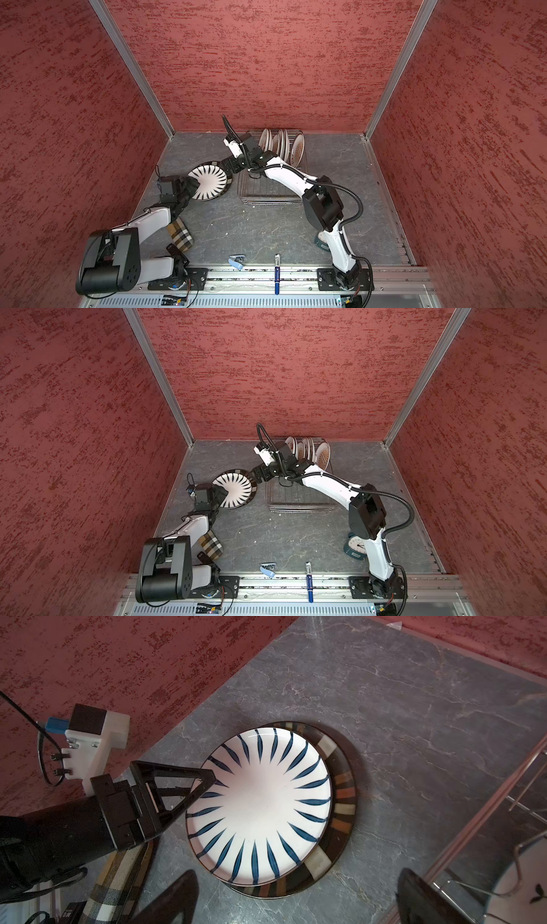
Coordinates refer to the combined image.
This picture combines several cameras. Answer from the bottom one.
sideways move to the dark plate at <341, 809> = Right by 5.9 centimetres.
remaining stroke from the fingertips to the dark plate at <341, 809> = 14.0 centimetres.
